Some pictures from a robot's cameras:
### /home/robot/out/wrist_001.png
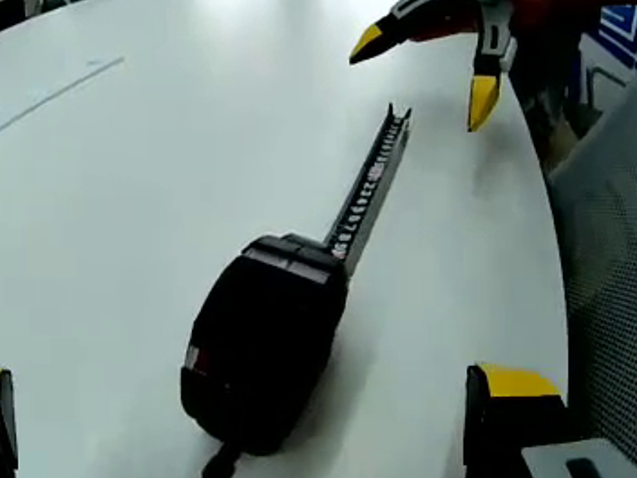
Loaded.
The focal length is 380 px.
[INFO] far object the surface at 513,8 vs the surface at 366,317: the surface at 513,8
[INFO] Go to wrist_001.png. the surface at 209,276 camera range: 8.9 inches
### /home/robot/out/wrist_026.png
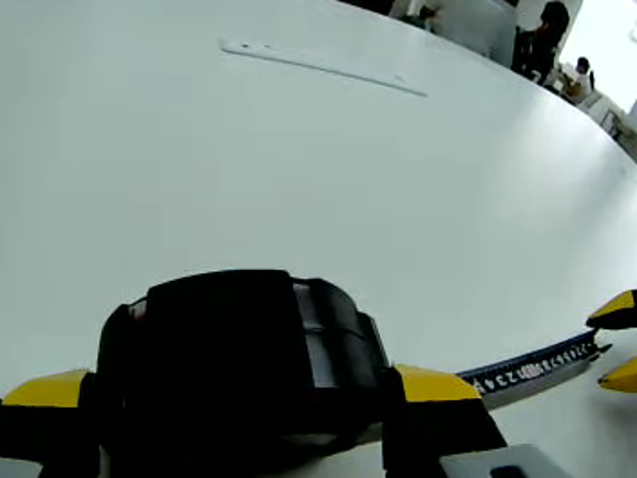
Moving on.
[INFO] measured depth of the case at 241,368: 2.9 inches
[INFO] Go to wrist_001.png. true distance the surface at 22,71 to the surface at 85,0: 23.1 inches
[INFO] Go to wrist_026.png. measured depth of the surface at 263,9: 21.7 inches
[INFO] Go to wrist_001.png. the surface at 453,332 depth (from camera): 8.5 inches
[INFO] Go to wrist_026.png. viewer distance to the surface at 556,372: 8.2 inches
